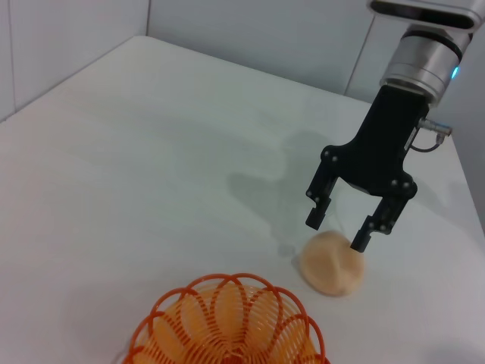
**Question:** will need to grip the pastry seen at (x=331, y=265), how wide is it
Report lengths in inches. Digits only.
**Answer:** 2.5

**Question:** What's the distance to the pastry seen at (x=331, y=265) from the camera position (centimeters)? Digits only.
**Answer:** 43.9

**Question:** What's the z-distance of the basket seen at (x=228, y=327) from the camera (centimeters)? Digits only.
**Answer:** 37.0

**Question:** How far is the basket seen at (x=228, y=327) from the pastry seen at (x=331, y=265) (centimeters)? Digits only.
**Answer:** 12.4

